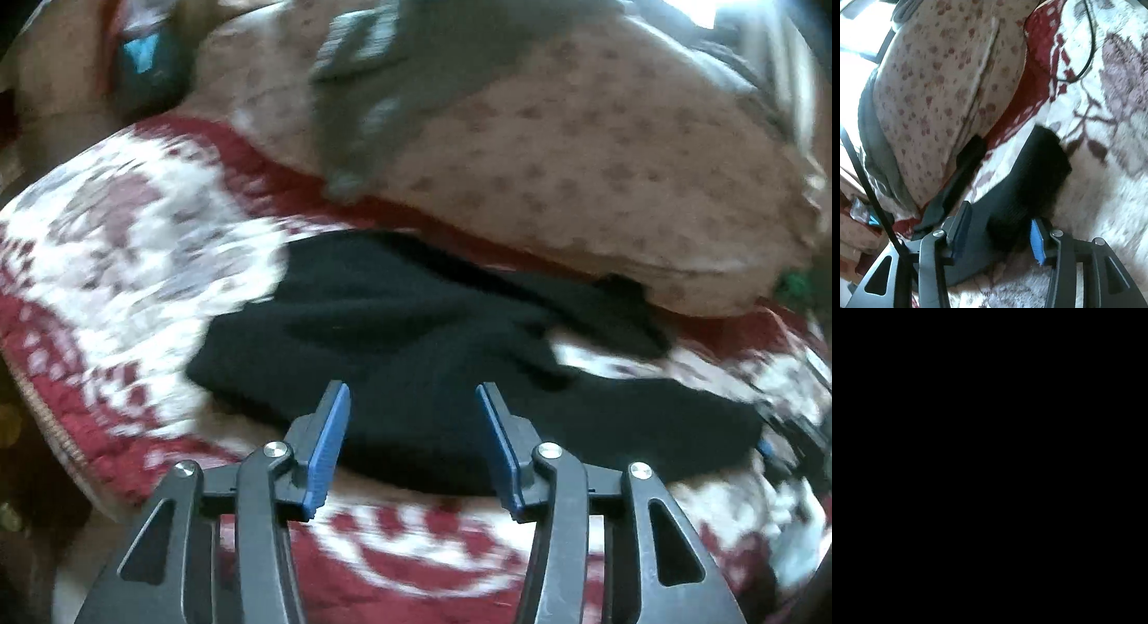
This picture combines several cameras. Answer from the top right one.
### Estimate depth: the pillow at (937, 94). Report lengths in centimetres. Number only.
40.6

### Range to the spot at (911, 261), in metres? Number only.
0.053

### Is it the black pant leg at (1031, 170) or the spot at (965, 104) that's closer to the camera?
black pant leg at (1031, 170)

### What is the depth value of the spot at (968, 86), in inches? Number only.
13.9

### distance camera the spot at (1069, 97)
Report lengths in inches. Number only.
7.0

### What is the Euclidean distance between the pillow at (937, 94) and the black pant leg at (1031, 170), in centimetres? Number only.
40.9

